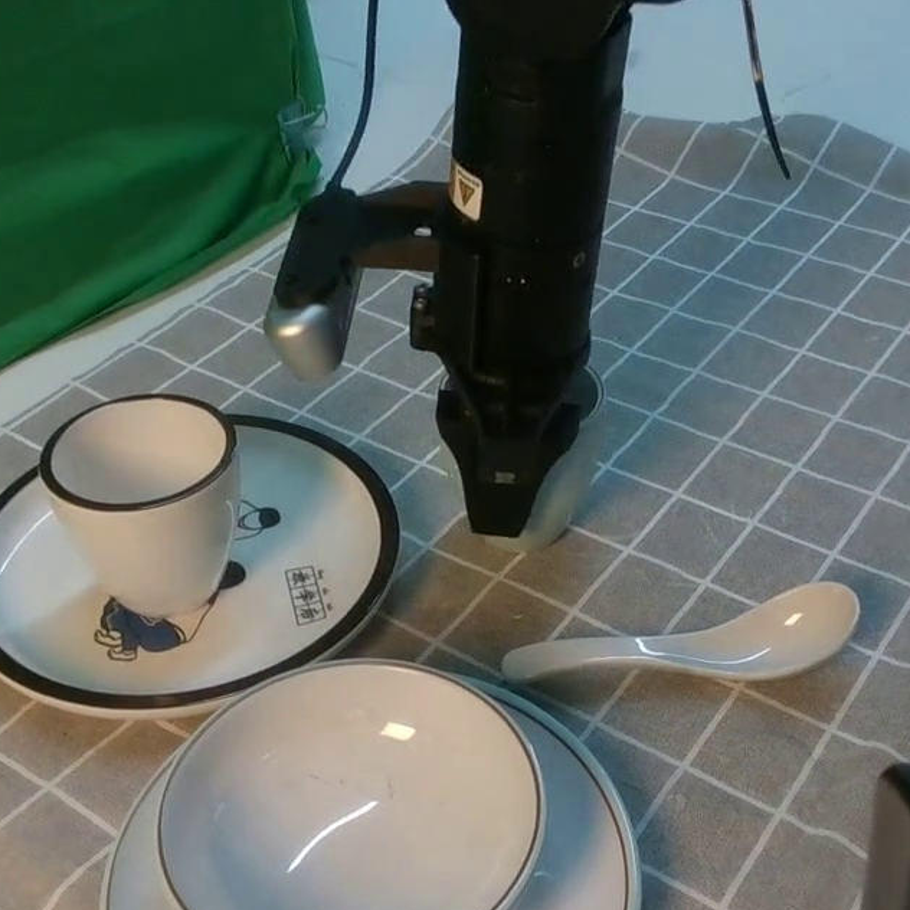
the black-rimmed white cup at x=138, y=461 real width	7.2 cm
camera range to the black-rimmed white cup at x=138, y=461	54.1 cm
